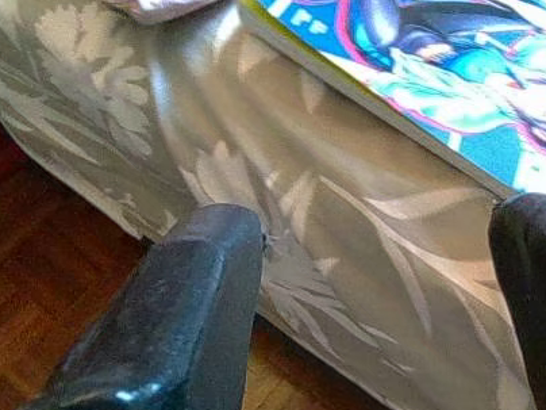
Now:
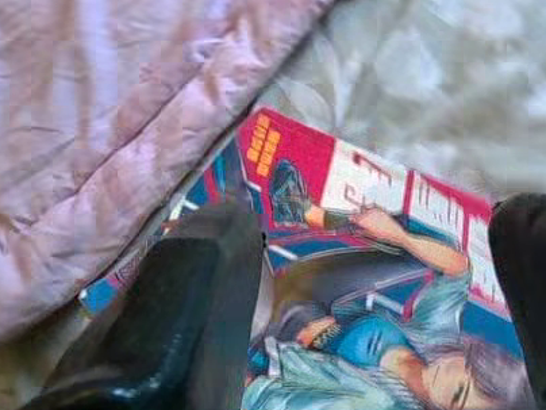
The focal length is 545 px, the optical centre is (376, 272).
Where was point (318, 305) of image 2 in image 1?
[437, 34]
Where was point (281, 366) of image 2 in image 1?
[404, 68]
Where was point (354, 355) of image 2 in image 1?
[465, 73]
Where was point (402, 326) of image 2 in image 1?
[506, 60]
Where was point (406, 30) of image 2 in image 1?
out of view
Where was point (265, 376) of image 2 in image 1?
[390, 73]
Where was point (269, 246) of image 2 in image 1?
out of view
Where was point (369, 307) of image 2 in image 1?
[480, 43]
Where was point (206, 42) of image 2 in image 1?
out of view
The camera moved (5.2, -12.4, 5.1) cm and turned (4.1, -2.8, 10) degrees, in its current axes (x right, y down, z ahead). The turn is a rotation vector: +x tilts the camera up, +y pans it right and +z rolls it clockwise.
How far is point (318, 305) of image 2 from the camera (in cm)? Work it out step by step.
Match in image 1: (437, 34)
Lens distortion: small
Corrected for the turn = (437, 34) rotated by (-4.1, 2.8, -10) degrees = (424, 69)
Shift in y = 69 - 305 = -236 px
Pixels from centre = 69 - 272 = -203 px
Depth = (focal length · move down - pixels from centre · move ahead) / shift = (545 · (-12.4) - (-203) · 5.1) / (-236) = (-6758 - (-1035.3)) / (-236) = -5722.7 / (-236) = 24.2 cm
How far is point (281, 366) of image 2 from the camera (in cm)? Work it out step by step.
Match in image 1: (404, 68)
Lens distortion: small
Corrected for the turn = (404, 68) rotated by (-4.1, 2.8, -10) degrees = (398, 107)
Shift in y = 107 - 366 = -259 px
Pixels from centre = 107 - 272 = -165 px
Depth = (focal length · move down - pixels from centre · move ahead) / shift = (545 · (-12.4) - (-165) · 5.1) / (-259) = (-6758 - (-841.5)) / (-259) = -5916.5 / (-259) = 22.8 cm
